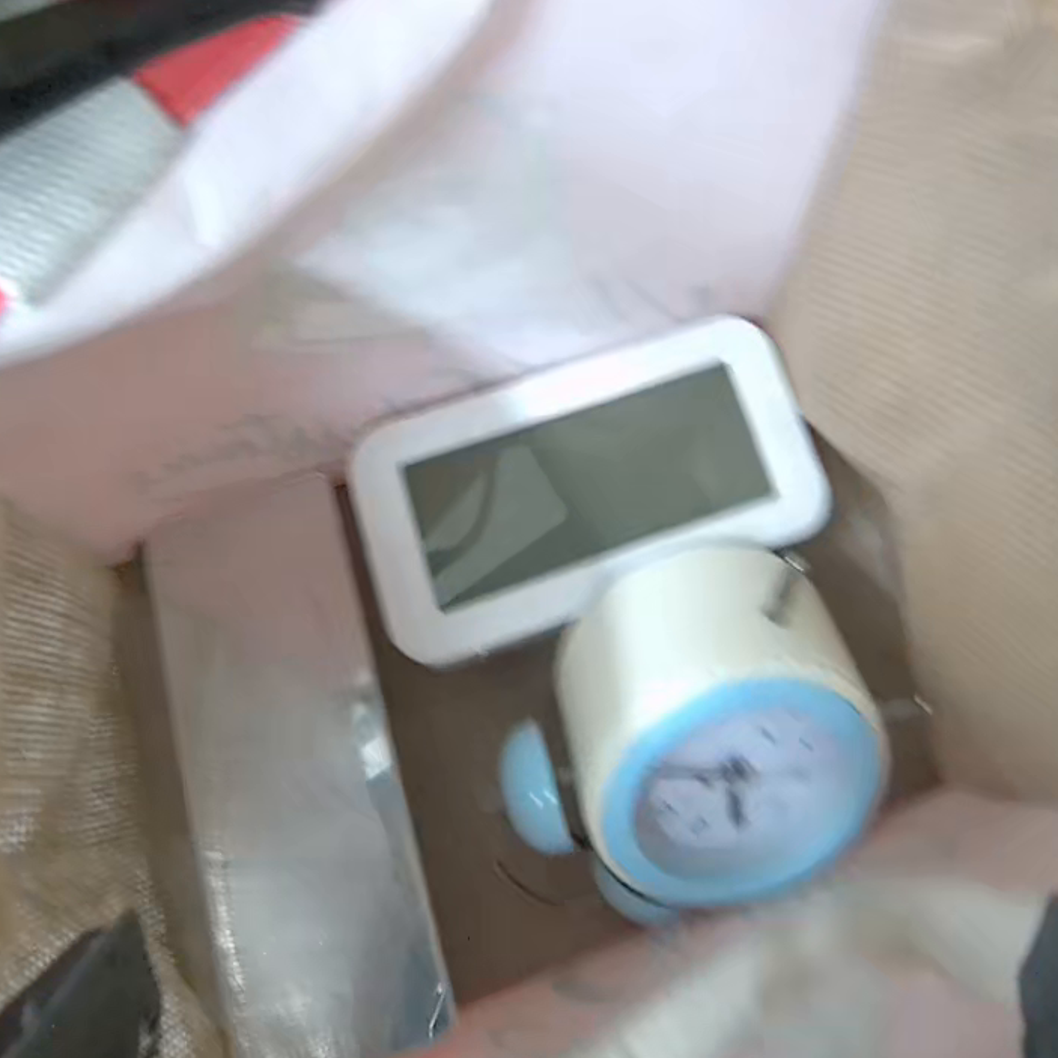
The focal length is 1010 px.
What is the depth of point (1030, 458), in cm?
22.0
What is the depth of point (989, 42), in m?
0.193
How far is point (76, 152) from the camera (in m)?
0.153
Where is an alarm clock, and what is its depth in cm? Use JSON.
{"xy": [715, 703], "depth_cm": 24.6}
